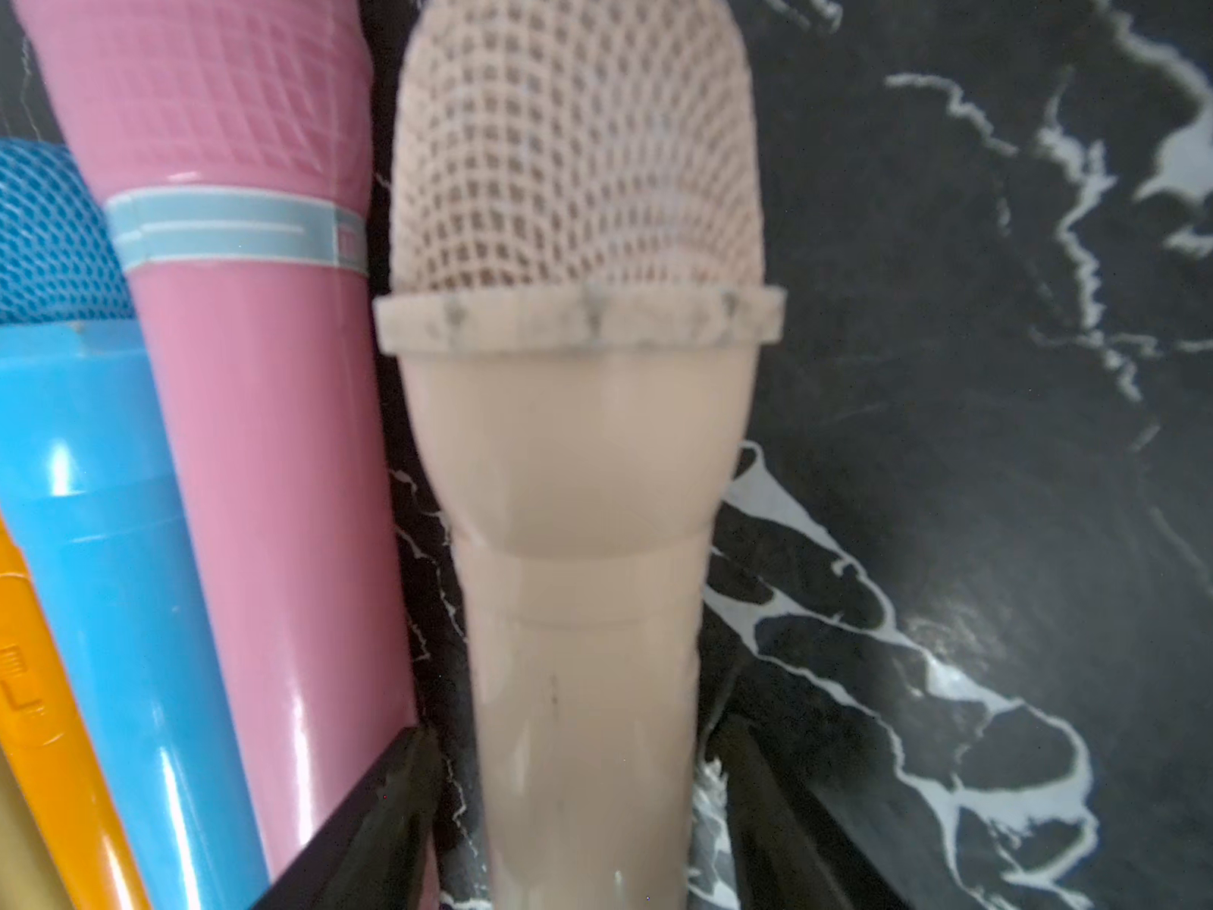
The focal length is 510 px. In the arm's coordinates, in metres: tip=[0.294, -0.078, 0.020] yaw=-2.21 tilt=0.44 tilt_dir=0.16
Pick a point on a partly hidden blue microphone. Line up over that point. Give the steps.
Partly hidden blue microphone: at (17, 352)
Going straight down, the gripper lands at: (622, 718)
Gap right in the image ≈ -0.087 m
Gap up in the image ≈ 0.067 m
Image right, in the arm's axes = (cos(yaw), sin(yaw)) = (cos(-2.21), sin(-2.21)) = (-0.597, -0.803)
Image up, in the arm's axes = (-sin(yaw), cos(yaw)) = (0.803, -0.597)
Move = gap right * image right + gap up * image up = -0.087 * (-0.597, -0.803) + 0.067 * (0.803, -0.597) = (0.106, 0.030) m
New position = tip + move = (0.294, -0.078) + (0.106, 0.030) = (0.400, -0.048) m
Length of the move = sqrt(0.106^2 + 0.030^2) = 0.110 m
Already lined up (within 0.02 m)? 0.110 >= 0.02, so no
